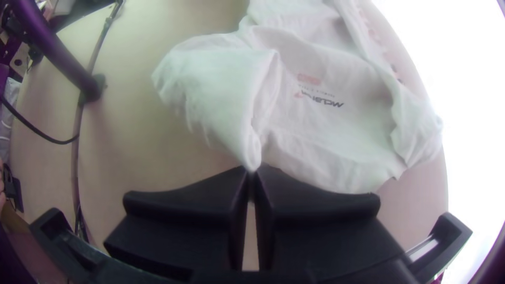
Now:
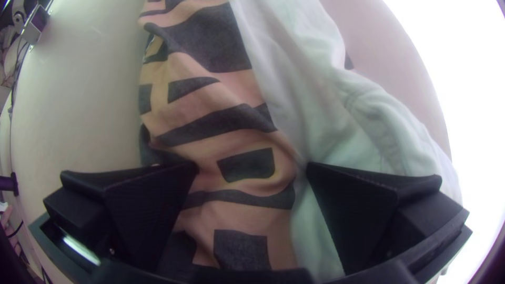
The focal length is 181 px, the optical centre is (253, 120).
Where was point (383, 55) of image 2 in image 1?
[405, 78]
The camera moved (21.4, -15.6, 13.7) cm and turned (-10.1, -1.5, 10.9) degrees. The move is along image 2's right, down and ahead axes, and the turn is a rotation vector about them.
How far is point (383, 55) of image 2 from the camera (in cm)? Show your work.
In image 1: (405, 78)
Lens distortion: too large to triangulate
Depth by eye ~ 13.3 cm
